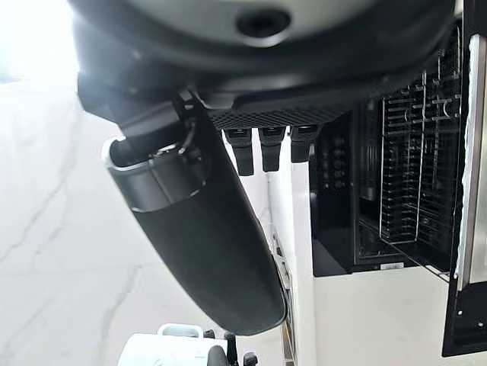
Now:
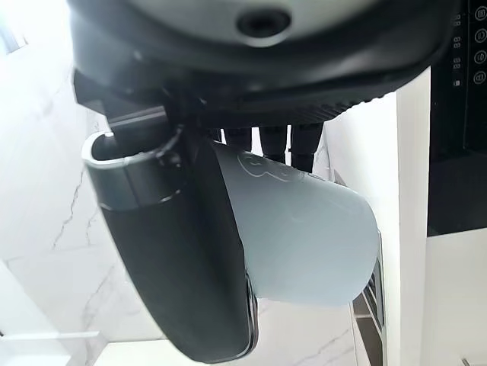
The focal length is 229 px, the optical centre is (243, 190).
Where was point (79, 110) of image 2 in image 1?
[59, 146]
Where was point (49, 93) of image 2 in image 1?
[33, 128]
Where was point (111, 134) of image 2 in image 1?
on the gripper
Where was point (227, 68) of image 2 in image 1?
on the gripper
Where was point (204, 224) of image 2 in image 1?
moved
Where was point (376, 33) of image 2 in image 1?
on the gripper
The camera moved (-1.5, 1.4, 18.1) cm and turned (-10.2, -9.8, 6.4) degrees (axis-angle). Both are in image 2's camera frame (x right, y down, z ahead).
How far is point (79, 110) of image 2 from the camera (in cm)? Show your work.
Same point in image 1: (59, 146)
Lens distortion: small
Corrected for the turn = (59, 146) rotated by (10.2, 9.8, -6.4) degrees = (105, 127)
Disparity in x = 105 - 79 = 26 px
Pixels from centre = 105 - 243 = -138 px
Depth = (focal length * move right - pixels from centre * move ahead) / disparity = (229 * (-1.5) - (-138) * 18.1) / 26 = (-343.5 - (-2497.8)) / 26 = 2154.3 / 26 = 82.9 cm
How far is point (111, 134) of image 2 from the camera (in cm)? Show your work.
Same point in image 1: it moves with the camera, so can't triangulate
Depth by eye: about 6.7 cm
